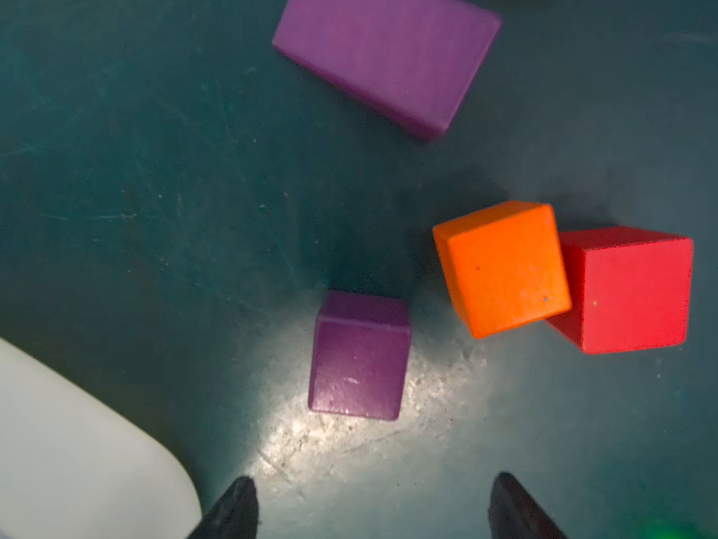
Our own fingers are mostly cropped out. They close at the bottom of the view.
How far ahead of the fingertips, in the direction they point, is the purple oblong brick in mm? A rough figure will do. 58
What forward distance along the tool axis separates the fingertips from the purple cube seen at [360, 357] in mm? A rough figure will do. 28
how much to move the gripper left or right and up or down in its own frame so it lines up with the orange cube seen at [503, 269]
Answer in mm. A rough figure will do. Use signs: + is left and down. -38, -47
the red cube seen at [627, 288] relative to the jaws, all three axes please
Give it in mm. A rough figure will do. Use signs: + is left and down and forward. -73, -42, +31
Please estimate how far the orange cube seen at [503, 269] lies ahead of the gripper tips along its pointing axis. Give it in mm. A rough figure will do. 33
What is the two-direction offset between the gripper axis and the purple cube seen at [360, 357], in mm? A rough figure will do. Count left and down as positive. +2, -23
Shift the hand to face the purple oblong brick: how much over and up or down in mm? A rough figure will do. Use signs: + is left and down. -5, -97
